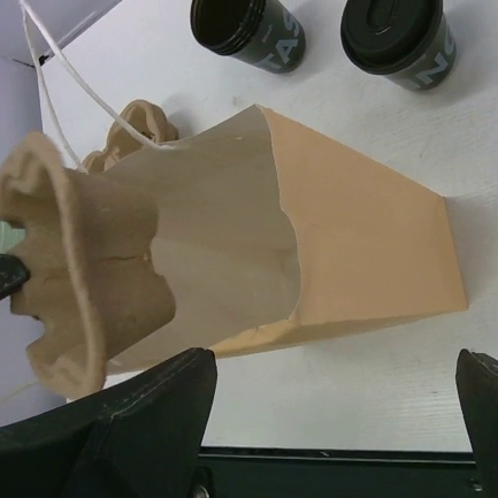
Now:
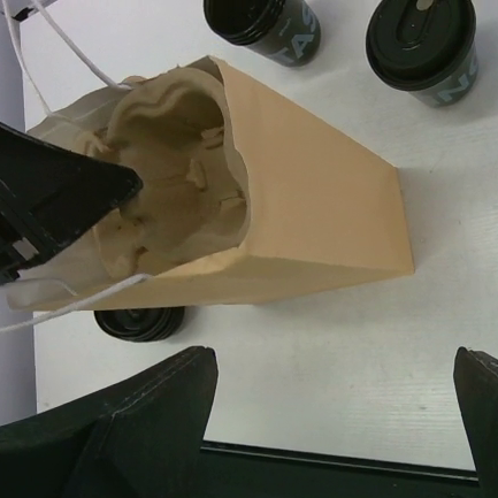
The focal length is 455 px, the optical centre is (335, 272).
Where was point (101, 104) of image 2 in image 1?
moved
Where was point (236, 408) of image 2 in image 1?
[253, 412]
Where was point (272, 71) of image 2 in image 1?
[263, 81]
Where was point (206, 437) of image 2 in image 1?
[227, 443]
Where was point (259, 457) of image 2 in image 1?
[279, 458]
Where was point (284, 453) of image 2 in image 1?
[303, 452]
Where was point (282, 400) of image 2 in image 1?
[296, 399]
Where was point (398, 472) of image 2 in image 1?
[415, 461]
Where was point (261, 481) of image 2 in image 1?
[282, 483]
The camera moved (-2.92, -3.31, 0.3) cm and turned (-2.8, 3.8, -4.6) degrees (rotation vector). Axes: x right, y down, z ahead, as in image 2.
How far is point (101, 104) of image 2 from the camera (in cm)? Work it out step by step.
Same point in image 1: it moved, so can't triangulate
Depth by eye ≈ 27.4 cm
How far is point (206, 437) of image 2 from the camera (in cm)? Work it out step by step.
Same point in image 1: (227, 443)
Lens distortion: small
With the camera's turn undone = (227, 443) rotated by (2.8, -3.8, 4.6) degrees = (184, 411)
Shift in y = 411 − 437 = -26 px
Pixels from centre = 411 − 272 = 139 px
Depth = (focal length × move down − pixels from centre × move ahead) ÷ shift = (455 × (-3.31) − 139 × 0.3) ÷ (-26) = (-1506.05 − 41.7) ÷ (-26) = -1547.75 ÷ (-26) = 59.5 cm
